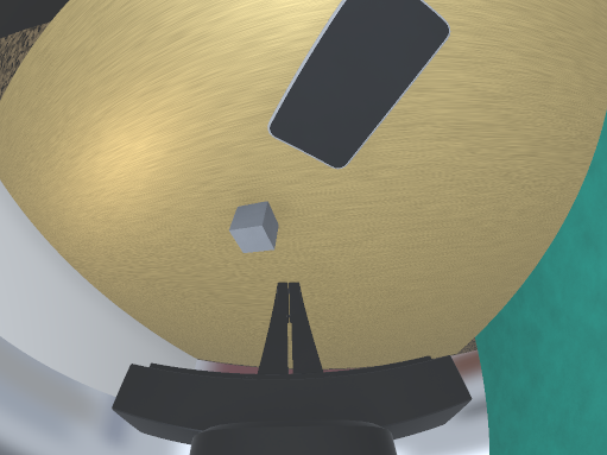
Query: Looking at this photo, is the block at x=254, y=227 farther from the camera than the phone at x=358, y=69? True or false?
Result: true
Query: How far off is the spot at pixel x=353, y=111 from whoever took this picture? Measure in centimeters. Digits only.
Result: 16
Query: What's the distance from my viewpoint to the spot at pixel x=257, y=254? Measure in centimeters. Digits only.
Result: 30
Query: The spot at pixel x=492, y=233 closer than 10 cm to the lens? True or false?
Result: false
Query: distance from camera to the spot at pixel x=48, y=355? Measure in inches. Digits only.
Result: 11
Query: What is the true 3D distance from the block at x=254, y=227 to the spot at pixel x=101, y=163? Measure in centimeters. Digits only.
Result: 19
